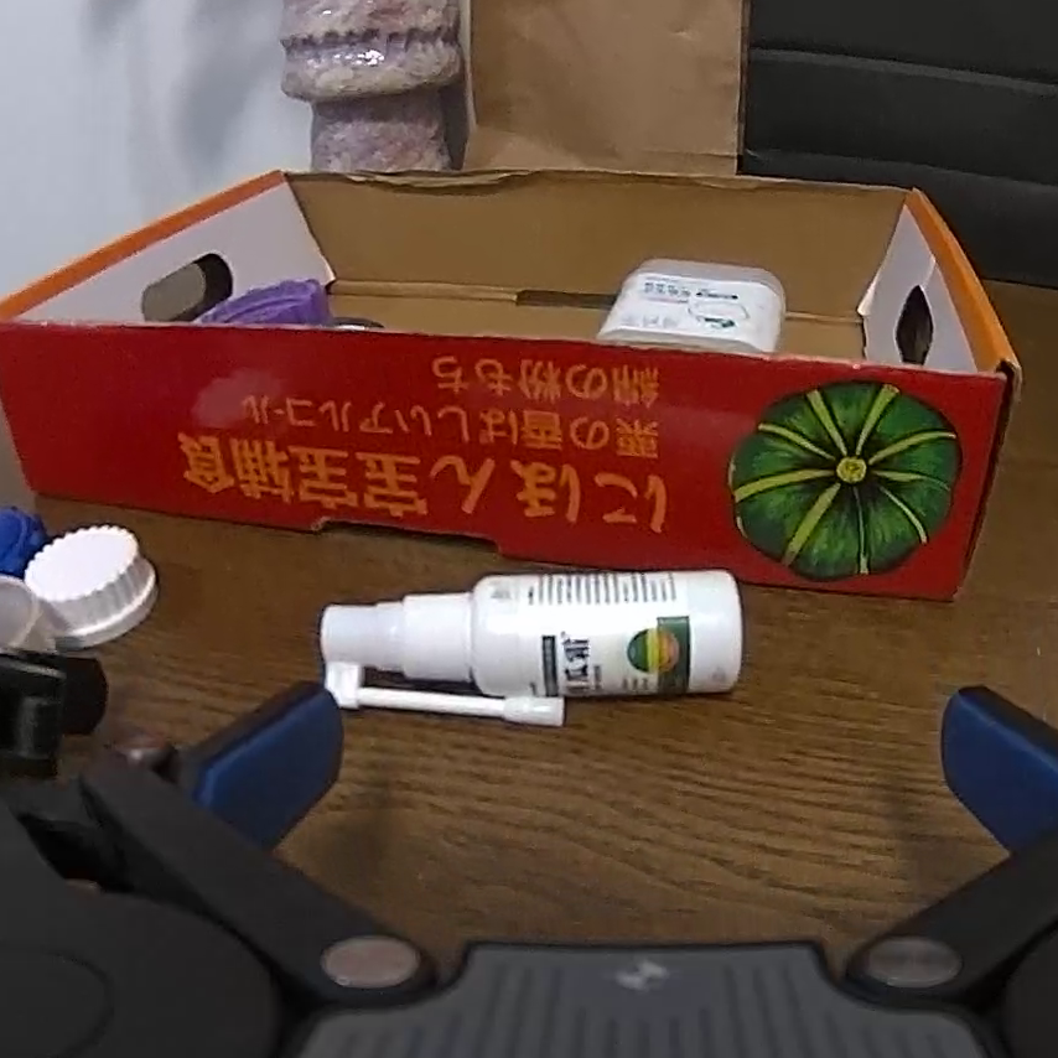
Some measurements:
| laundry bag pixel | Not visible |
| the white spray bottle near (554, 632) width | 0.036 meters |
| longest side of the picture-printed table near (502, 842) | Picture-printed table not found |
